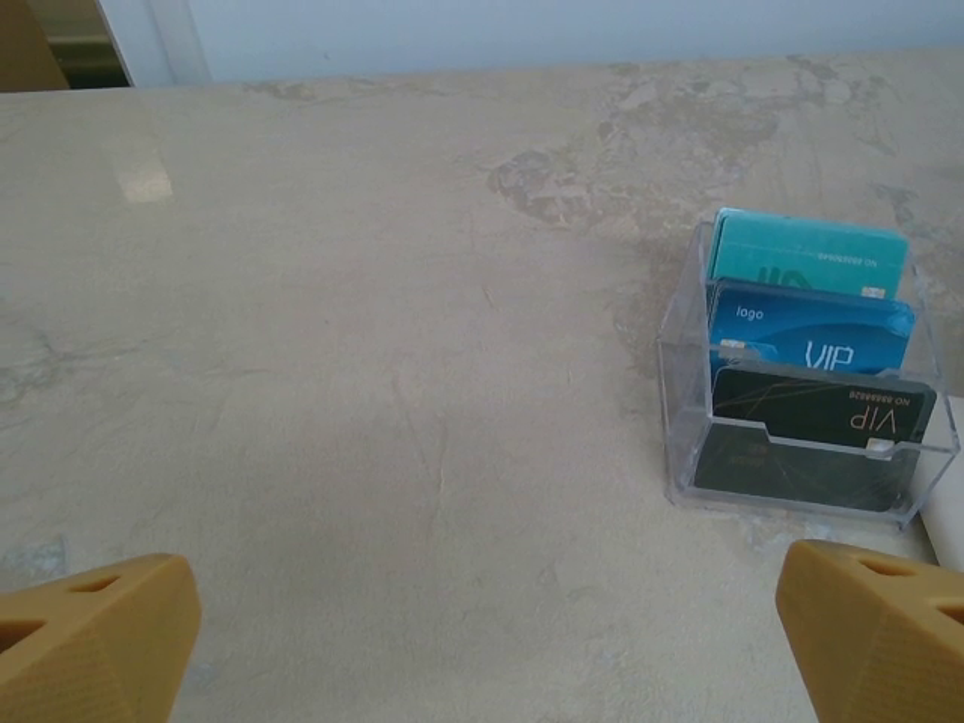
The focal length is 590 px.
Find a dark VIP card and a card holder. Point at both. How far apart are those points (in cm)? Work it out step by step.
Dark VIP card: at (832, 407), depth ≈ 24.2 cm
Card holder: at (871, 460), depth ≈ 23.7 cm
Offset across the image ≈ 2.5 cm
Depth offset = 24.2 − 23.7 = 0.5 cm
Distance = √(offset across the image² + depth offset²) = √(2.5² + 0.5²) = 2.5 cm
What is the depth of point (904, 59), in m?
0.536
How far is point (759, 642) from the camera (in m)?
0.228
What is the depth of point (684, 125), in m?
0.444
